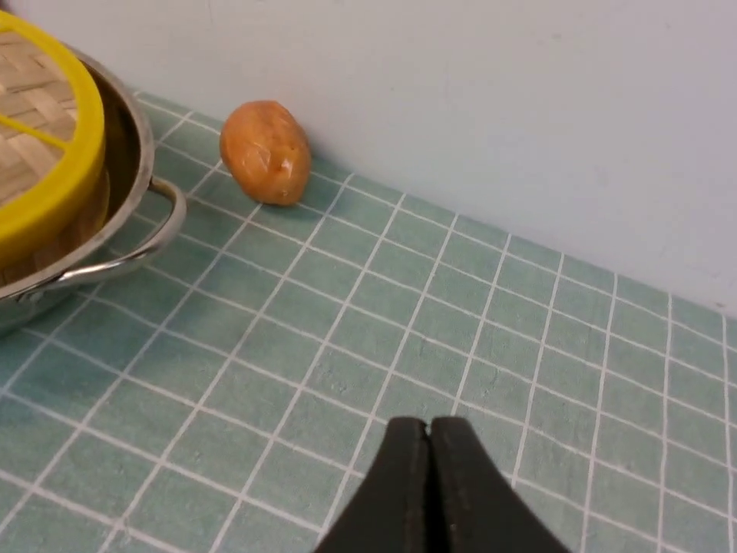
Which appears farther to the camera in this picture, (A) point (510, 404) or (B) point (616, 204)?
(B) point (616, 204)

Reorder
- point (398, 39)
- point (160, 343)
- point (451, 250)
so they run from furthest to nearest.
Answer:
point (451, 250), point (398, 39), point (160, 343)

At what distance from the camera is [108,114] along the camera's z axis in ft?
1.59

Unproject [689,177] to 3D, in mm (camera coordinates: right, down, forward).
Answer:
(242, -75, 516)

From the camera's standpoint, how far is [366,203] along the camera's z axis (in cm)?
58.1

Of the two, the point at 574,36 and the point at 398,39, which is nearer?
the point at 574,36

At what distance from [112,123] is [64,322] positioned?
13.9cm

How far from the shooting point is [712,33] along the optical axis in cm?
44.6

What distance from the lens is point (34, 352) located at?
421 millimetres

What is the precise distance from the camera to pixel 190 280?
0.48 metres

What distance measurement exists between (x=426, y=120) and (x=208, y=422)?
29.0 cm

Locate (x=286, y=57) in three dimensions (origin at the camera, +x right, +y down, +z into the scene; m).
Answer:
(-0.064, -0.173, 0.559)

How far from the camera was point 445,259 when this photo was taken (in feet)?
1.82

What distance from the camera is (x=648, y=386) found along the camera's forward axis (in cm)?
50.8

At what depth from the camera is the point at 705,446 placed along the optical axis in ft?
1.58

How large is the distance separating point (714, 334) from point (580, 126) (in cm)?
21.0

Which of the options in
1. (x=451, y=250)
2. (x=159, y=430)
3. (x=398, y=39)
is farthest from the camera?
(x=451, y=250)

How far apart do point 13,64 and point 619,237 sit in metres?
0.46

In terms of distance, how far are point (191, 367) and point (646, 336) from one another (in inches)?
13.68

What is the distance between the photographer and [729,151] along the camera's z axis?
49.3 centimetres

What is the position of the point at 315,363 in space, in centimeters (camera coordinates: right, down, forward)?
(-3.5, 5.7, 45.8)

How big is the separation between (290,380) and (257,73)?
10.62 inches

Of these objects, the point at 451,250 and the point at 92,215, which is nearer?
the point at 92,215
